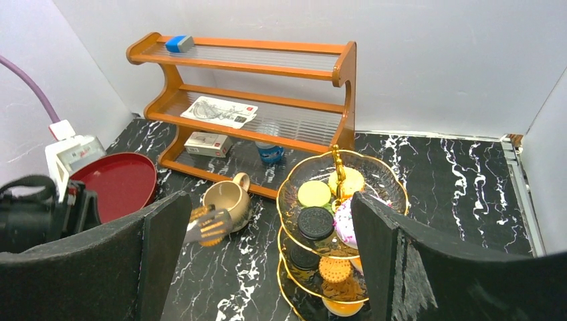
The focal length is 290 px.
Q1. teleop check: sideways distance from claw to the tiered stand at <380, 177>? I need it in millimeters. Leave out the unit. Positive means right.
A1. 137

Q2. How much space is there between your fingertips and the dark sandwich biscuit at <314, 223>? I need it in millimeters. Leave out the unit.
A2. 217

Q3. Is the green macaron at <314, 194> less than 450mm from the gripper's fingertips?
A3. yes

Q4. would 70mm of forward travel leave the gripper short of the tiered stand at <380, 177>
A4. yes

